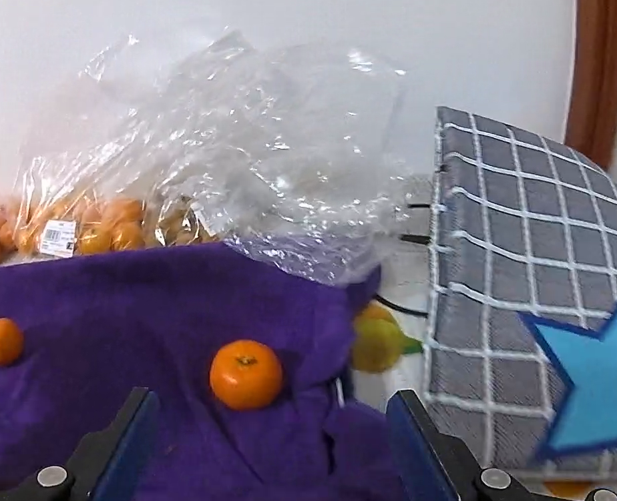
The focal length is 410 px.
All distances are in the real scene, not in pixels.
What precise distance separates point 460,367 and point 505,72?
0.39 metres

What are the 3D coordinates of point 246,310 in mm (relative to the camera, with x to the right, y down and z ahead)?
(-46, 45, 303)

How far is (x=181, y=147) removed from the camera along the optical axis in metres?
0.37

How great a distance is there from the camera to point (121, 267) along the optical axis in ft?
1.04

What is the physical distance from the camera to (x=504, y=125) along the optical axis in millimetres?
366

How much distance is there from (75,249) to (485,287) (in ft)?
1.20

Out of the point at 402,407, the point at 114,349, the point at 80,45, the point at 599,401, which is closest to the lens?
the point at 402,407

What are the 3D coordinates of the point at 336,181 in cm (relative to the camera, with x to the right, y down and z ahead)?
(2.2, -5.4, 31.5)

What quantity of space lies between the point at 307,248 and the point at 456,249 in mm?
108

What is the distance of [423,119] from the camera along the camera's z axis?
18.40 inches

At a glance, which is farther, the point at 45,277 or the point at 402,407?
the point at 45,277

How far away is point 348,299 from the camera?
0.28 m

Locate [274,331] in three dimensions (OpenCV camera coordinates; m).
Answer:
(-0.024, 0.057, 0.285)

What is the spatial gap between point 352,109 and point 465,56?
10.22 inches

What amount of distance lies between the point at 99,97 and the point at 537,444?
0.46 m

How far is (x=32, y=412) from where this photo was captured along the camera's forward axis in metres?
0.23

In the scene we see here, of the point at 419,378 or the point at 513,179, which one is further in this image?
the point at 513,179

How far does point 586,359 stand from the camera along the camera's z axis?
0.22 meters

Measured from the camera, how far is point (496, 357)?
237 millimetres

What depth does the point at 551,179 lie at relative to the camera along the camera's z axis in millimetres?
324

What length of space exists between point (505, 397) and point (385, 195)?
0.17 metres

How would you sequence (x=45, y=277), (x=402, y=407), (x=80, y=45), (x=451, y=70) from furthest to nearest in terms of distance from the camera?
(x=451, y=70) → (x=80, y=45) → (x=45, y=277) → (x=402, y=407)

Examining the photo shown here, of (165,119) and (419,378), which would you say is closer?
(419,378)
